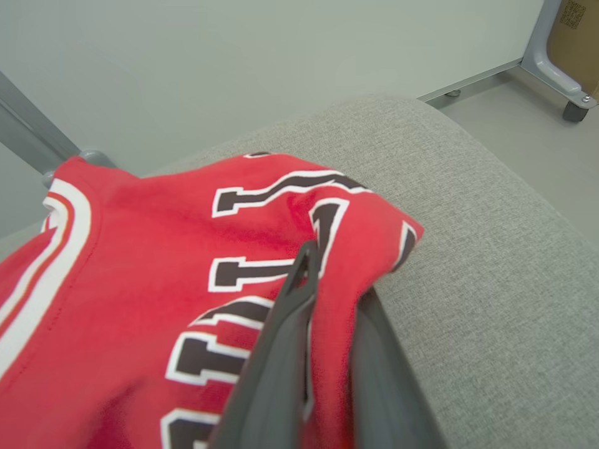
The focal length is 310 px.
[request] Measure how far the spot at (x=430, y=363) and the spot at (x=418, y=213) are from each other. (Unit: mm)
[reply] Approximately 82mm.
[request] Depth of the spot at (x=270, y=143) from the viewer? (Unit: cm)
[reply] Looks like 22cm.
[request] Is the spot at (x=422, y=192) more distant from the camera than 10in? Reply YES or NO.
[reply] NO
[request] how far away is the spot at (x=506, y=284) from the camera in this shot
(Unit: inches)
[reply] Close to 6in.
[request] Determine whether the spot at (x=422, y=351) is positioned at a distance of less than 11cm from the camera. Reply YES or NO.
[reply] NO
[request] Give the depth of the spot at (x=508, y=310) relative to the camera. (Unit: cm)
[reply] It's 14cm away.
